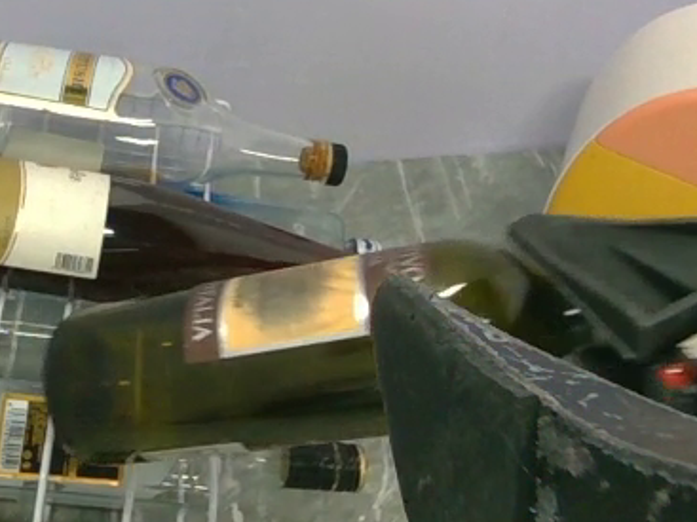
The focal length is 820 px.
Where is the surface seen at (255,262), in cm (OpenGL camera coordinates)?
(-5.6, -0.1, -48.0)

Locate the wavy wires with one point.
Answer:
[40, 494]

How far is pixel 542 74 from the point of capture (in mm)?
830

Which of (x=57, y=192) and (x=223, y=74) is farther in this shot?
(x=223, y=74)

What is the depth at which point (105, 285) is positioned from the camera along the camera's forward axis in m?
0.446

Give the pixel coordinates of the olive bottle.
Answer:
(245,346)

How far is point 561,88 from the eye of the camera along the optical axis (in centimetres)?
85.6

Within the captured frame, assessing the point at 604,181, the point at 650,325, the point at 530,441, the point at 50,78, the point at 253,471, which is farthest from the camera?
the point at 604,181

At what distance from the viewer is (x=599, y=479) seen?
0.080m

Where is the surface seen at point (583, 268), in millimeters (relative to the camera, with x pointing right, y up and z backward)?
(80, -2, -315)

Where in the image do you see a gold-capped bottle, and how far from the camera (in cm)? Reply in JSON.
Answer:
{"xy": [113, 232], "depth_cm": 43.7}

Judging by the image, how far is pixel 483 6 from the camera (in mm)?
741

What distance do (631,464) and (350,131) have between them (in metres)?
0.723

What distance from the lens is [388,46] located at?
727 millimetres

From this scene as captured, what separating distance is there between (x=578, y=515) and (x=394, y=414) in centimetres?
5.9

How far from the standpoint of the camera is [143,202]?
0.450 m

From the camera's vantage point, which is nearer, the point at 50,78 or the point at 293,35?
the point at 50,78

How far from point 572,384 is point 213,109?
448mm

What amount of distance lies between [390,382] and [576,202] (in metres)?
0.523

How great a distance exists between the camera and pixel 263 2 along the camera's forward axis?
0.643 metres
